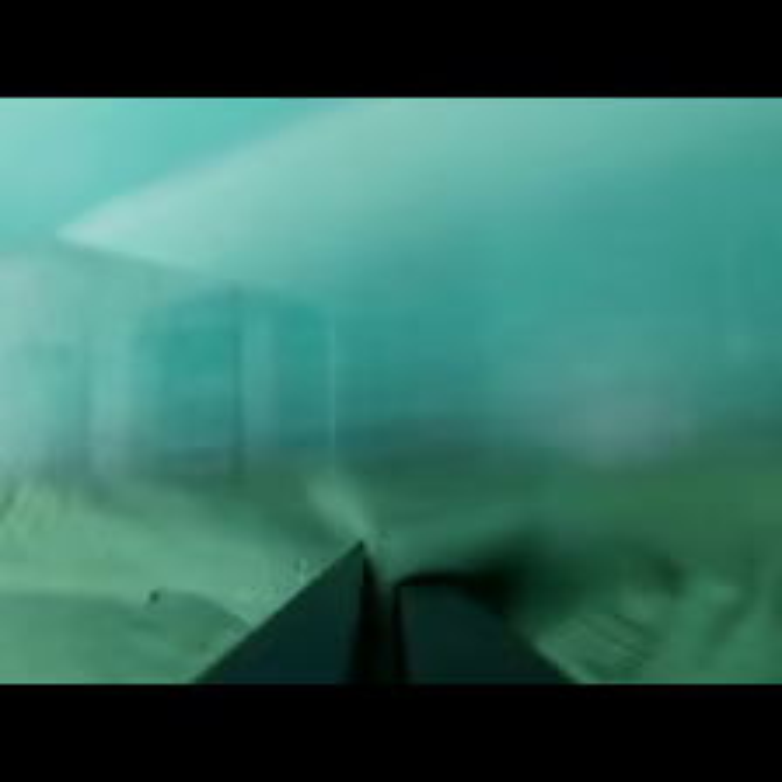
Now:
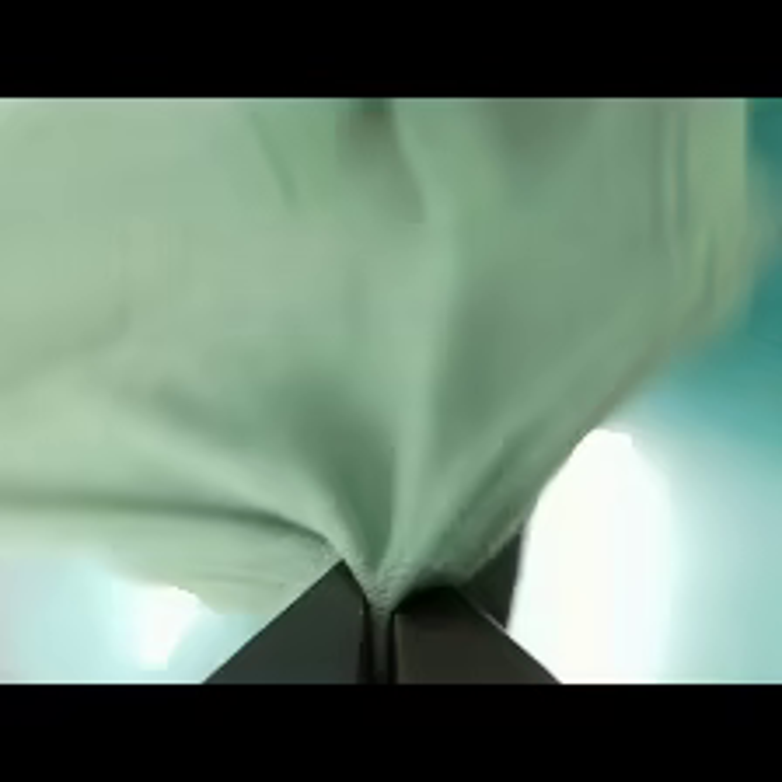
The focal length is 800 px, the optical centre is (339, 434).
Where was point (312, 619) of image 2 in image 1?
on the gripper
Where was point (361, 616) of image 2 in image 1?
on the gripper
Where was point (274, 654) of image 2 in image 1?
on the gripper
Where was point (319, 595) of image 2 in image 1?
on the gripper
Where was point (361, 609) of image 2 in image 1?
on the gripper
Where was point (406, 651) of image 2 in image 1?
on the gripper
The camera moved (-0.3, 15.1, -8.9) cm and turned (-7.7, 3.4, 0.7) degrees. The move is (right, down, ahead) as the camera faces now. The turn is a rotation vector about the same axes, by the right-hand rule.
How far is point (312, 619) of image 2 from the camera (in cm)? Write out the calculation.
Match in image 1: it moves with the camera, so can't triangulate
Depth by eye ≈ 12.6 cm
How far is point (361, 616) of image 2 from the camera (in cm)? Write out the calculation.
Match in image 1: it moves with the camera, so can't triangulate
Depth by eye ≈ 12.9 cm
